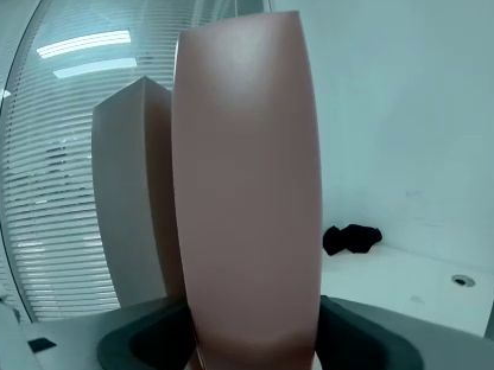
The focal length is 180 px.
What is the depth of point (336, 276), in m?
0.445
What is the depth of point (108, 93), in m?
0.428
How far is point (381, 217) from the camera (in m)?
0.605
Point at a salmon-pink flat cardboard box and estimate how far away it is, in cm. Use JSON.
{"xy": [247, 202], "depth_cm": 5.9}
